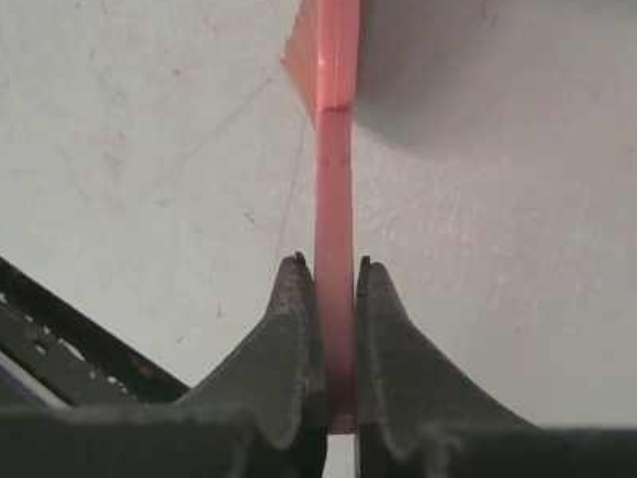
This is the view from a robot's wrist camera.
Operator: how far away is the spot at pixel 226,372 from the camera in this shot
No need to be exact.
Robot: 0.09 m.
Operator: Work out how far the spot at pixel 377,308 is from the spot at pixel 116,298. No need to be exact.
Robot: 0.32 m.
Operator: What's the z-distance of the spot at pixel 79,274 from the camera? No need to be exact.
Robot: 0.42 m.
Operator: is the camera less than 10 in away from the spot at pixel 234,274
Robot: No.
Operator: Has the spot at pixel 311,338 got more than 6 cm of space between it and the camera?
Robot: Yes.
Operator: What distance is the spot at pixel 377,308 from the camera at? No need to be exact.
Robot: 0.11 m.
